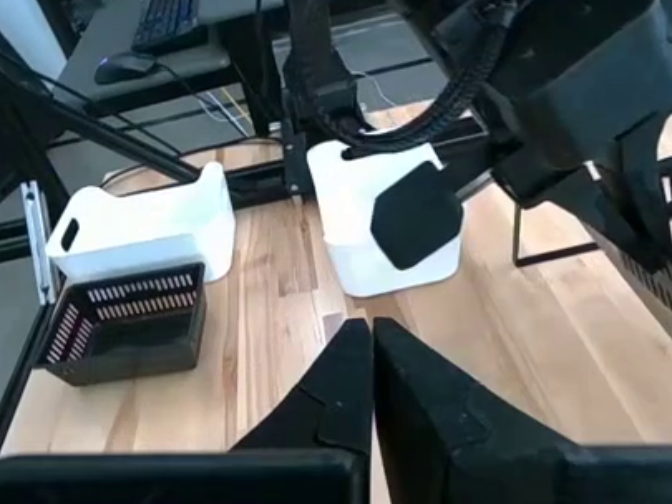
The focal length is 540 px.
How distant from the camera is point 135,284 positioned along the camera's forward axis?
59.6 cm

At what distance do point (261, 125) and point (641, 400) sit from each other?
0.79 metres

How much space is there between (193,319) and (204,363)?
4.7 cm

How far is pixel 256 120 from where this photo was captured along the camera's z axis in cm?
103.3

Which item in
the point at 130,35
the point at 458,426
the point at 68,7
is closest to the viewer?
the point at 458,426

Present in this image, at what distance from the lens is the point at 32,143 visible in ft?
2.12

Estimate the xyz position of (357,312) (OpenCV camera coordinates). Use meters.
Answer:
(0.021, 0.063, 0.559)

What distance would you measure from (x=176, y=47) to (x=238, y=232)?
1.982 ft

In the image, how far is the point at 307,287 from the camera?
60.0 cm

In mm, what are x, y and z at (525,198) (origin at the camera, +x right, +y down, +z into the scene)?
(86, -25, 248)

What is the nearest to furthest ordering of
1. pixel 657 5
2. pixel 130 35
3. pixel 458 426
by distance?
pixel 458 426
pixel 657 5
pixel 130 35

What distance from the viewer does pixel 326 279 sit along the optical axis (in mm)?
604

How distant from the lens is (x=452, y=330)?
51.9 centimetres

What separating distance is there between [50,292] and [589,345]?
611 mm

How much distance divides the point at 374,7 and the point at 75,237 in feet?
2.29

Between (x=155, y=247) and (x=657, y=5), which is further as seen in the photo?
(x=155, y=247)

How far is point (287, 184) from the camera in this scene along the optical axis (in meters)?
0.72

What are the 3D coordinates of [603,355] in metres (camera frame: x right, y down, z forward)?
(0.231, 0.090, 0.471)

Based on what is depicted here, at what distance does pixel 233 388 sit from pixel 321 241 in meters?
0.22

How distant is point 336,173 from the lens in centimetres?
66.4

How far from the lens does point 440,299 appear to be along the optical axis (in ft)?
1.81

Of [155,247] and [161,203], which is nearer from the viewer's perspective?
[155,247]
